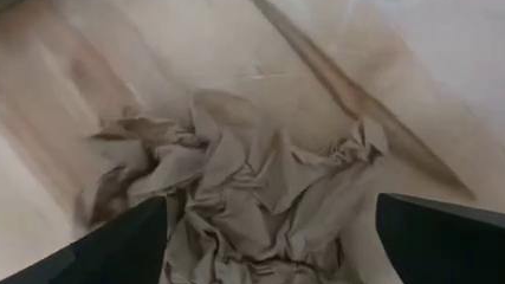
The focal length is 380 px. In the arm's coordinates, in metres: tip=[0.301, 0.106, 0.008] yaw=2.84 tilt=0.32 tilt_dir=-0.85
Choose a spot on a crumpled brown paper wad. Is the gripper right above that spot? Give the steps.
Crumpled brown paper wad: at (251, 212)
Where the gripper would land: (272, 207)
Offset right in the image: about -0.006 m
Offset up in the image: about -0.002 m
Image right, in the arm's axes = (cos(yaw), sin(yaw)) = (cos(2.84), sin(2.84)) = (-0.955, 0.297)
Image up, in the arm's axes = (-sin(yaw), cos(yaw)) = (-0.297, -0.955)
Move = offset right * image right + offset up * image up = -0.006 * (-0.955, 0.297) + (-0.002) * (-0.297, -0.955) = (0.006, 0.000) m
Target = tip + move = (0.301, 0.106) + (0.006, 0.000) = (0.307, 0.106) m
Length of the move = sqrt(0.006^2 + 0.000^2) = 0.006 m
Lined up (within 0.02 m)? 0.006 < 0.02, so yes
